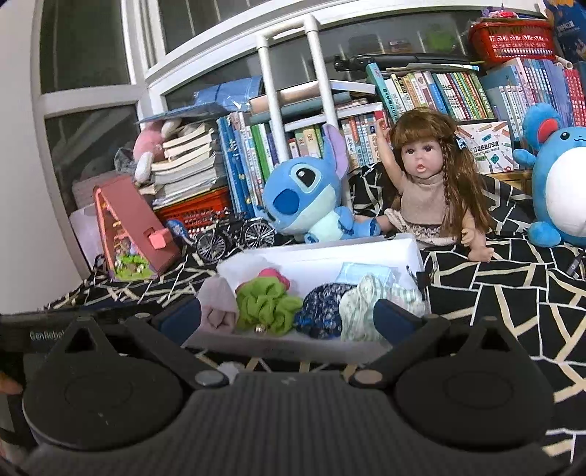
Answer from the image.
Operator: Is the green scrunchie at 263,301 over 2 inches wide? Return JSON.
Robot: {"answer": true}
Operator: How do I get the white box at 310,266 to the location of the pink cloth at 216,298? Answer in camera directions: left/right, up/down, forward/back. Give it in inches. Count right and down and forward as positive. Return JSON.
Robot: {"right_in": -4.6, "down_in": 0.8, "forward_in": -5.2}
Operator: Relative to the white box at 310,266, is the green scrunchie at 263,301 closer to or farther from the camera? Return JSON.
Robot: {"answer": "closer"}
